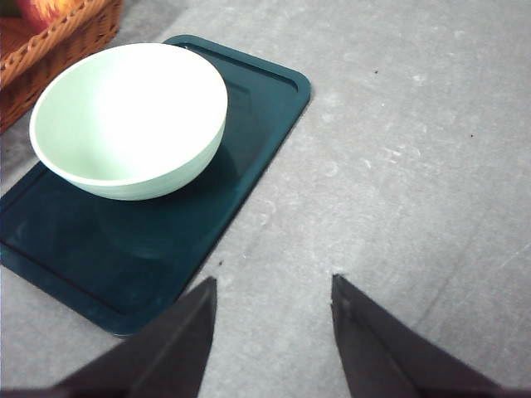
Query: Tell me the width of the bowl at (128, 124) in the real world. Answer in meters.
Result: I'd say 0.126 m.
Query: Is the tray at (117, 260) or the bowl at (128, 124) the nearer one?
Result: Closer: the tray
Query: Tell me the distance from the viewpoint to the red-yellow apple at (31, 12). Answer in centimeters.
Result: Roughly 33.2 cm.
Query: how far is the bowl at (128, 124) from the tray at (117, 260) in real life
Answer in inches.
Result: Roughly 4.5 in.
